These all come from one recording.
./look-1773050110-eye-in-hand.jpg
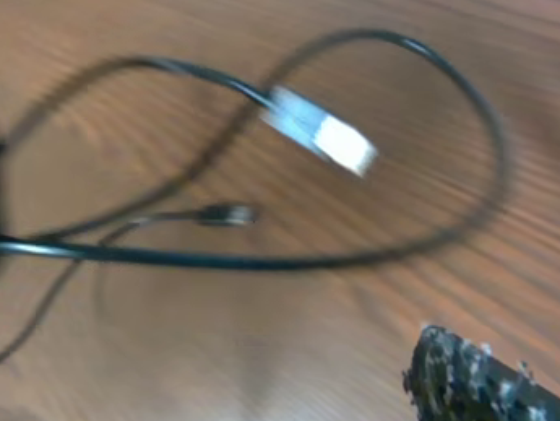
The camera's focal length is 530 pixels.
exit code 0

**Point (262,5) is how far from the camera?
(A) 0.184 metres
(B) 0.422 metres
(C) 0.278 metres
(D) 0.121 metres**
(B) 0.422 metres

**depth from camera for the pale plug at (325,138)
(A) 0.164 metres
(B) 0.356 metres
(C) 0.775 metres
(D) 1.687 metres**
(B) 0.356 metres

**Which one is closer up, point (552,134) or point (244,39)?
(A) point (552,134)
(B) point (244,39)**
(A) point (552,134)

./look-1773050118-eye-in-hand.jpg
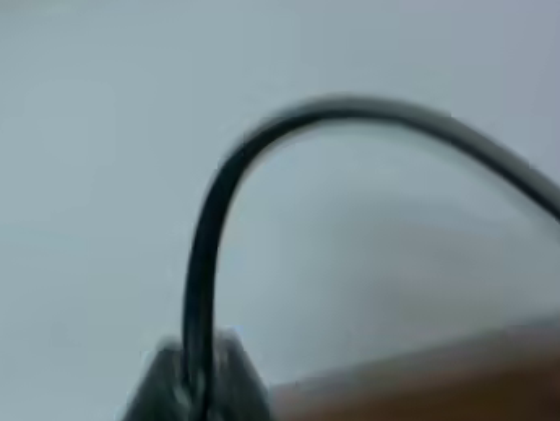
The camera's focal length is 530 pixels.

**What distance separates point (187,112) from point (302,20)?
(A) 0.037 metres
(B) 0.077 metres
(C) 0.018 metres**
(B) 0.077 metres

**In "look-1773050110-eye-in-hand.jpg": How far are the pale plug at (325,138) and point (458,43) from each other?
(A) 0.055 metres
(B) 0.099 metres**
(B) 0.099 metres

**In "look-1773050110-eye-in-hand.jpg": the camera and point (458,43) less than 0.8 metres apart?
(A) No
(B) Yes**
(B) Yes

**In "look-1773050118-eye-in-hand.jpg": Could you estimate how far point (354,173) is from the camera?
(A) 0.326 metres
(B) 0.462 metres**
(A) 0.326 metres

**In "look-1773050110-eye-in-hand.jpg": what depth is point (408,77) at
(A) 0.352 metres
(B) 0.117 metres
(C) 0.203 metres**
(A) 0.352 metres

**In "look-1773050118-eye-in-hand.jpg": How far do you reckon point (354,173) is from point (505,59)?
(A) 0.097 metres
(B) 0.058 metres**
(A) 0.097 metres

